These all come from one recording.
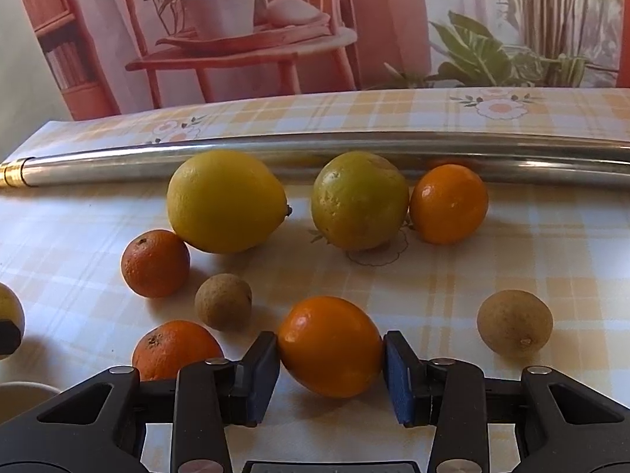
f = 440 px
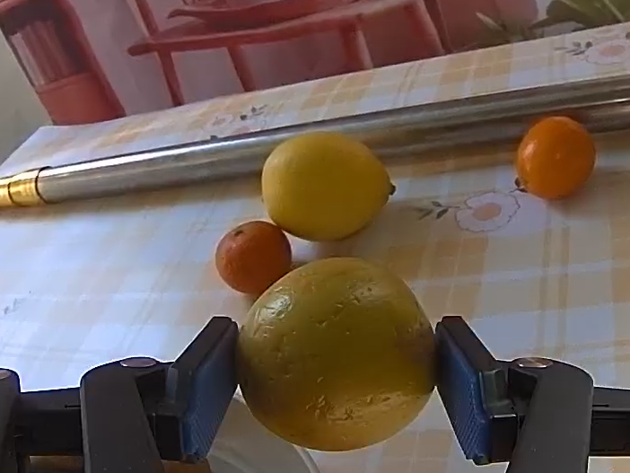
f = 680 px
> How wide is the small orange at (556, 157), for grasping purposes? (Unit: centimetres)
About 3.7 cm across.
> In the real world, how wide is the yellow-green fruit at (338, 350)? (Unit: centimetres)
Best guess: 3.7 cm.
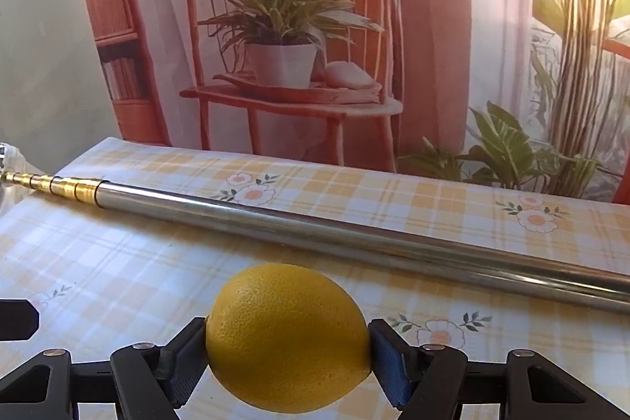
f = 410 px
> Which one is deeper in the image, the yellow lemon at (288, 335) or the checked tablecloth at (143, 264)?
The checked tablecloth, by depth.
